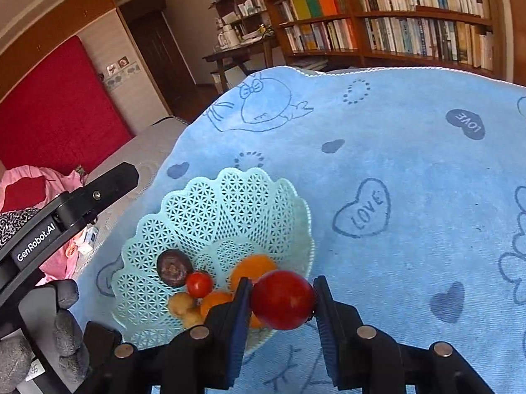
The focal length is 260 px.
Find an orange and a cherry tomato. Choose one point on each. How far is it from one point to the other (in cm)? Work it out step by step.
Orange: at (254, 266), depth ≈ 21.6 cm
Cherry tomato: at (281, 297), depth ≈ 10.1 cm
Difference in the image plane ≈ 2.5 cm
Depth difference = 21.6 − 10.1 = 11.5 cm
Total distance = √(difference in the image plane² + depth difference²) = √(2.5² + 11.5²) = 11.8 cm
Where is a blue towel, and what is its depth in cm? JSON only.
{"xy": [443, 187], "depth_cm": 24.0}
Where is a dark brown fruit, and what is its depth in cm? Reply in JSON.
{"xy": [175, 266], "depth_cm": 25.2}
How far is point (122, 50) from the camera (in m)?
2.413
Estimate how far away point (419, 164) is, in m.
0.270
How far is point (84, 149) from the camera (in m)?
2.377
